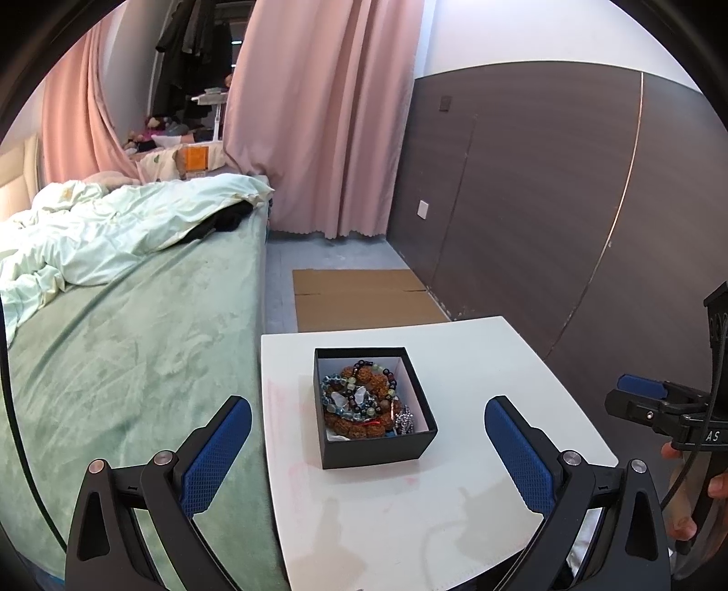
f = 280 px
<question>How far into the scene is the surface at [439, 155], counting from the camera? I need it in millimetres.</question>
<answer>About 1212 mm.</answer>
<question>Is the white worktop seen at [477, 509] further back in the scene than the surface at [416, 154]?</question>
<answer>No.</answer>
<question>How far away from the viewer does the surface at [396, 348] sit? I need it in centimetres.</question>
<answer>Roughly 31.7 cm.</answer>
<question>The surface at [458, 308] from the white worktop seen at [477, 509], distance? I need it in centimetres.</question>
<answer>Around 105.2 cm.</answer>
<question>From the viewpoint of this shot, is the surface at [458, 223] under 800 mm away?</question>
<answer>No.</answer>
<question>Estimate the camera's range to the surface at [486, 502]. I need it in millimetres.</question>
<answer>It's 226 mm away.</answer>
